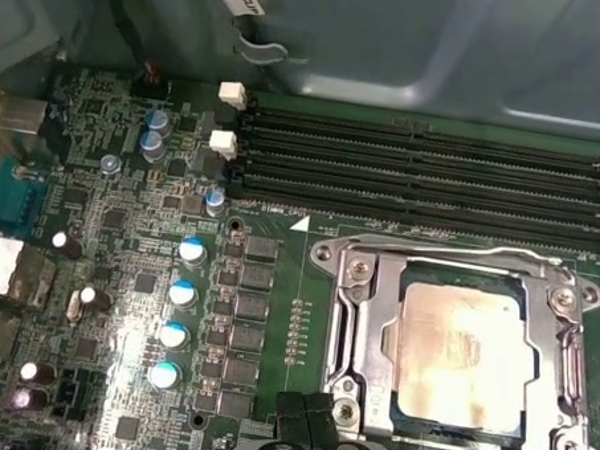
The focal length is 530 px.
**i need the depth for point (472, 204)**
roughly 194 mm

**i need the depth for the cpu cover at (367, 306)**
roughly 175 mm

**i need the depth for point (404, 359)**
roughly 169 mm

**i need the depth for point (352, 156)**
roughly 196 mm

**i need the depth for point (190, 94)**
roughly 203 mm

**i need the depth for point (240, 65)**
roughly 195 mm

